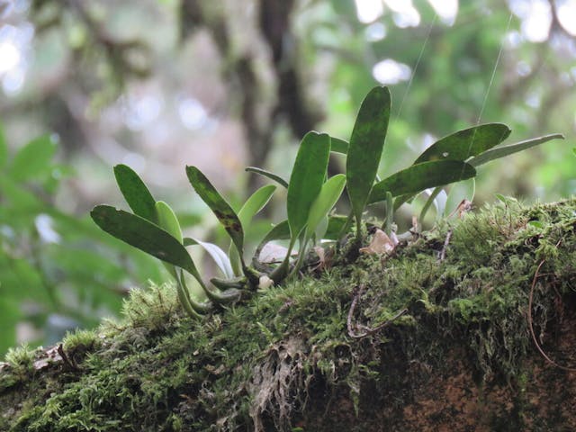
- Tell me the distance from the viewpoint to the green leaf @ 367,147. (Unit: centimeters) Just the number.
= 54.2
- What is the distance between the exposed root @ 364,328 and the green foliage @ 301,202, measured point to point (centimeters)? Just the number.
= 10.1
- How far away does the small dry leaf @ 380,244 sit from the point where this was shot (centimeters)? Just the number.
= 55.9
